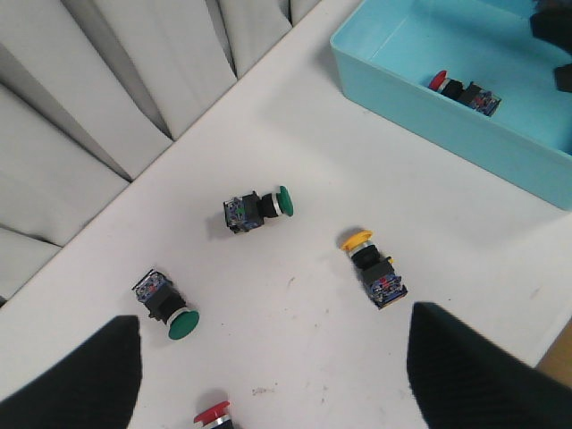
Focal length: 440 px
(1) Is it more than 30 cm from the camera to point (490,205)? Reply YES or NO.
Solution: YES
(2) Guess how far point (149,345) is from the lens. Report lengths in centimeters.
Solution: 49.4
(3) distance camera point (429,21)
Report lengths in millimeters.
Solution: 580
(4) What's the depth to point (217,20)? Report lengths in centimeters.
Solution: 51.3
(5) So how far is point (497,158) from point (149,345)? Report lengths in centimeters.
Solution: 42.9
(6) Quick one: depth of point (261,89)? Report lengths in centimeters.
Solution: 59.5
